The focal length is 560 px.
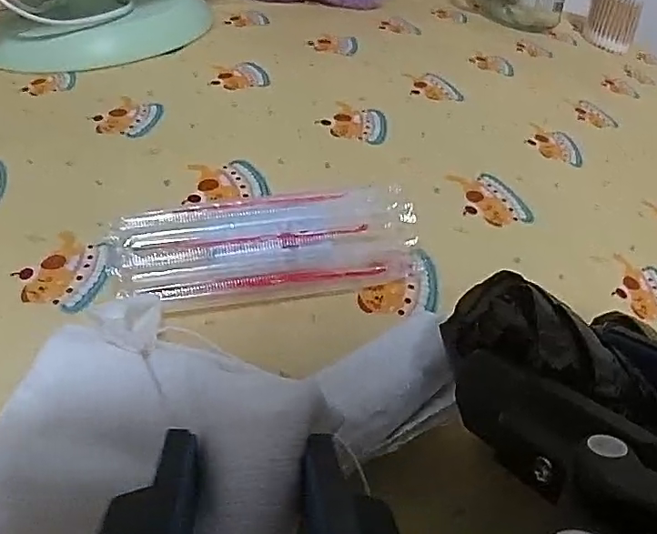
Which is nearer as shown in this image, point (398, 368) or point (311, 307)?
point (398, 368)

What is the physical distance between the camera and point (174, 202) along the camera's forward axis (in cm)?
22.2

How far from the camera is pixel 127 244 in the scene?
17.4 centimetres

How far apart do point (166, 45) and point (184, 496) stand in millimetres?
324

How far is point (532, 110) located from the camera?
0.333 metres

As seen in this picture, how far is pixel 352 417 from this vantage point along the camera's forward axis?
0.143 meters

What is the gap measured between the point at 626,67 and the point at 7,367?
0.542m

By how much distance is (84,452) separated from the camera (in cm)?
11.9

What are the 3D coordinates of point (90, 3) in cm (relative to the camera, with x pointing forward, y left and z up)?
(34.1, 16.1, 19.2)

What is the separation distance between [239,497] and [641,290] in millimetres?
195

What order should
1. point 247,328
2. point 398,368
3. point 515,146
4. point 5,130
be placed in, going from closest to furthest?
point 398,368, point 247,328, point 5,130, point 515,146

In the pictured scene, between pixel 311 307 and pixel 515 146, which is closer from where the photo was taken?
pixel 311 307

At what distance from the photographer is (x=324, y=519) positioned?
8.6cm

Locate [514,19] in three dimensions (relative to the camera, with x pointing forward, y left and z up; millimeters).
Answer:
(470, -180, 231)

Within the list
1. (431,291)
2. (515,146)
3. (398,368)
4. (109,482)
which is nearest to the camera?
(109,482)

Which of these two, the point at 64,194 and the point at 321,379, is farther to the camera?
the point at 64,194

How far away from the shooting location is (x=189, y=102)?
0.942 feet

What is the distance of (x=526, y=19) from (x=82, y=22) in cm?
38.4

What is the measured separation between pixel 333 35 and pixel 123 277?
0.922 ft

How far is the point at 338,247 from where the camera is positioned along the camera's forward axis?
19.0cm

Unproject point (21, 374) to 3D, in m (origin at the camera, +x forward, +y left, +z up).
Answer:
(0.152, 0.094, -0.033)

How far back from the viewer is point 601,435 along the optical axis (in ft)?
0.290
